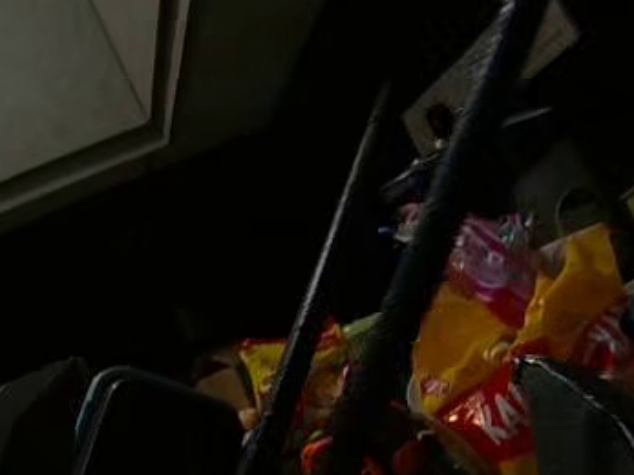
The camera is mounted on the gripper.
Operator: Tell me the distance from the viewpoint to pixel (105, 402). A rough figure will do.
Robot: About 18 centimetres.
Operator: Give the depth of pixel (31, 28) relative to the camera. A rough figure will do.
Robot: About 128 centimetres.
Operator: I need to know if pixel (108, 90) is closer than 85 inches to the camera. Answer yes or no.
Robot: Yes.
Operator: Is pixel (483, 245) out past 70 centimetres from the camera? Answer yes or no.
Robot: No.
